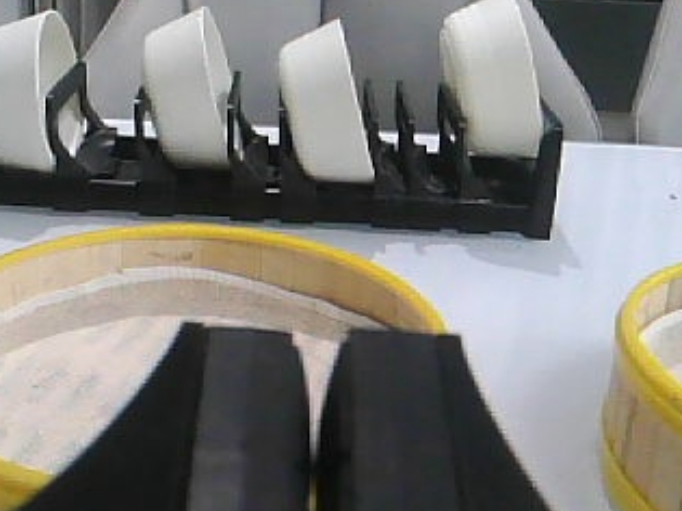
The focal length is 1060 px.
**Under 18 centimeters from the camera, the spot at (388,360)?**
yes

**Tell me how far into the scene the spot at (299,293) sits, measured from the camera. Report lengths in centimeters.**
Looks like 52.3 centimeters.

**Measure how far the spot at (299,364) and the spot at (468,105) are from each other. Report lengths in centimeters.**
Approximately 60.7 centimeters.

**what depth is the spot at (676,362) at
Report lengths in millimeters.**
503 millimeters from the camera.

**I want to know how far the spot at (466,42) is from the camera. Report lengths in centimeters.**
About 69.8 centimeters from the camera.

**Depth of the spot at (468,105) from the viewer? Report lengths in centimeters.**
Maybe 70.2 centimeters.

